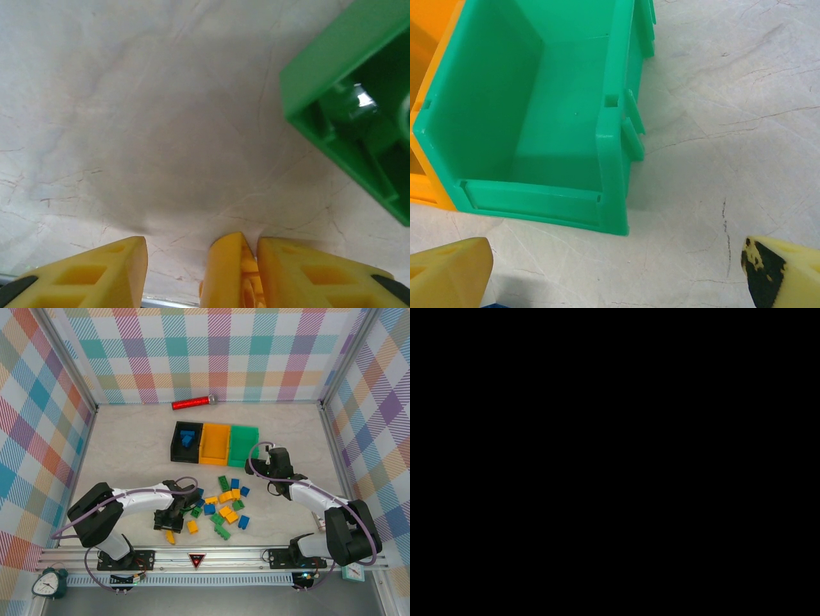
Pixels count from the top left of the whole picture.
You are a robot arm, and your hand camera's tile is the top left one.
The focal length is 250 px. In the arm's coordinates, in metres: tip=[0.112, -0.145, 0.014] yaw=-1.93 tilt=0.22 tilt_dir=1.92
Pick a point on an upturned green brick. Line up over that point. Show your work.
Upturned green brick: at (352, 110)
Spot straight below the gripper: (203, 249)
Offset right in the picture ≈ 0.032 m
Offset up in the picture ≈ 0.059 m
Picture right, in the arm's axes = (cos(yaw), sin(yaw)) = (cos(-1.93), sin(-1.93)) = (-0.352, -0.936)
Picture up, in the arm's axes = (-sin(yaw), cos(yaw)) = (0.936, -0.352)
Move = offset right * picture right + offset up * picture up = 0.032 * (-0.352, -0.936) + 0.059 * (0.936, -0.352) = (0.044, -0.051) m
New position = tip + move = (0.112, -0.145) + (0.044, -0.051) = (0.156, -0.196) m
Length of the move = sqrt(0.044^2 + (-0.051)^2) = 0.067 m
Lined up before moving (within 0.02 m)? 0.067 >= 0.02, so no
